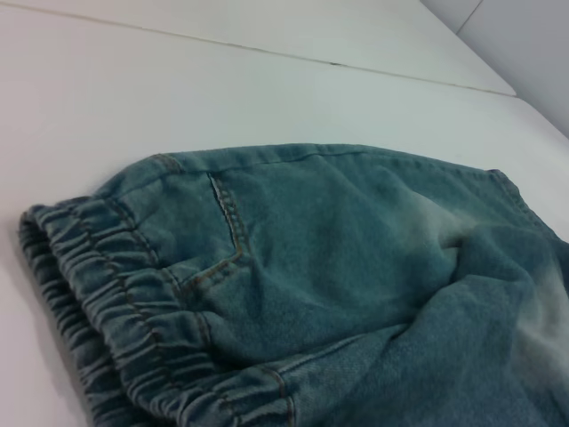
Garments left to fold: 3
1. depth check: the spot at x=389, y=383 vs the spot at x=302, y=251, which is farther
The spot at x=302, y=251
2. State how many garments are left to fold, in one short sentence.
There are 3 garments left to fold.
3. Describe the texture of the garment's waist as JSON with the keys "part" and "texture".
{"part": "waist", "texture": "gathered and ruffled"}
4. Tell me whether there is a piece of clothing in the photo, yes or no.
Yes, there is.
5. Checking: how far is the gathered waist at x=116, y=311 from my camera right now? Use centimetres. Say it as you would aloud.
Twenty-two centimetres
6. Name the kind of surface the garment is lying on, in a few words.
A white, flat surface.
